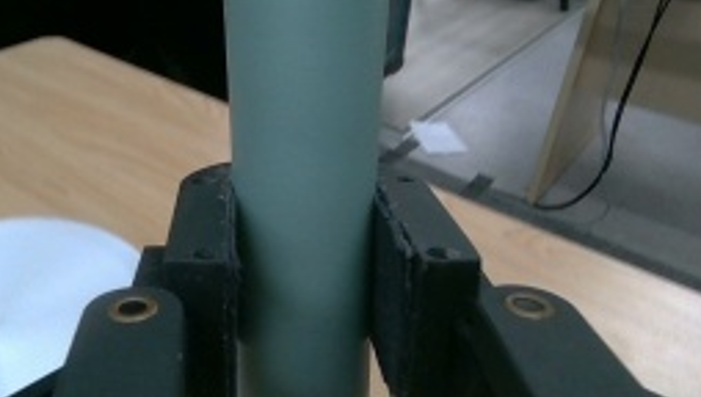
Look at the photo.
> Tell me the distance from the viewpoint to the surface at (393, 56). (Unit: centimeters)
About 220 cm
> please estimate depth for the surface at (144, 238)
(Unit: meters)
About 0.40 m
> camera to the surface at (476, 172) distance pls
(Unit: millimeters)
About 1800 mm
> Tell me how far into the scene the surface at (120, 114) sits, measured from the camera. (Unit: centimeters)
About 54 cm
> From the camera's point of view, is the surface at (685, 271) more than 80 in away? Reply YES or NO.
NO
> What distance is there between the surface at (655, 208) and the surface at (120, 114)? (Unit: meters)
About 1.57 m
